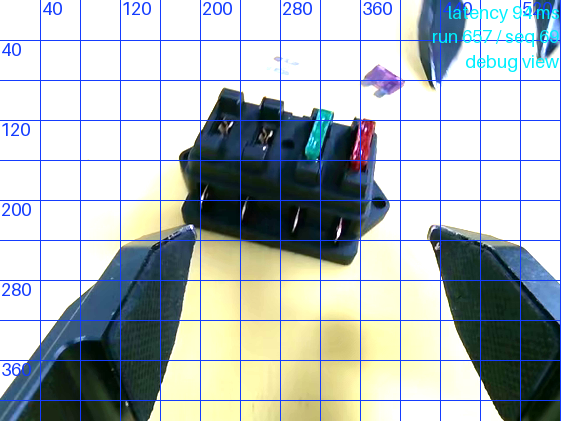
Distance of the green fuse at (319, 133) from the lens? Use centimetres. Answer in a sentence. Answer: From the lens, the green fuse at (319, 133) is about 10.8 cm away.
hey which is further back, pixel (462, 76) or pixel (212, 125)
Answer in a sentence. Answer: Of the two, pixel (462, 76) and pixel (212, 125), the farther is pixel (462, 76).
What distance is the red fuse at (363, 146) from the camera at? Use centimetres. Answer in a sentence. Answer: The camera sees the red fuse at (363, 146) at a depth of 10.6 cm.
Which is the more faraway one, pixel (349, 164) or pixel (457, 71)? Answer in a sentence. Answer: Of the two, pixel (349, 164) and pixel (457, 71), the farther is pixel (457, 71).
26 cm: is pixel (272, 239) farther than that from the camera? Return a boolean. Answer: False
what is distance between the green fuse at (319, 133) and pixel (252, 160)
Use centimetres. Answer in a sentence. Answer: Pixel (252, 160) lies at a distance from the green fuse at (319, 133) of about 2.3 cm.
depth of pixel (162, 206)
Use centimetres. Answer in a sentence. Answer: By my estimate, pixel (162, 206) is 12.8 cm from the camera.
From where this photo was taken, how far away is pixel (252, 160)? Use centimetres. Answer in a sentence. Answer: Pixel (252, 160) lies at roughly 10.5 cm from the camera.
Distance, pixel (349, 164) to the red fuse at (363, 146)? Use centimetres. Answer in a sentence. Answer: The red fuse at (363, 146) lies at a distance from pixel (349, 164) of about 0.7 cm.
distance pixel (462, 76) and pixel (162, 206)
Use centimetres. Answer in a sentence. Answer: The direct distance between pixel (462, 76) and pixel (162, 206) works out to 16.7 cm.
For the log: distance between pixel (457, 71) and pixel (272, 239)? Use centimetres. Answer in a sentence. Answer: The Euclidean distance from pixel (457, 71) to pixel (272, 239) measures 14.7 cm.
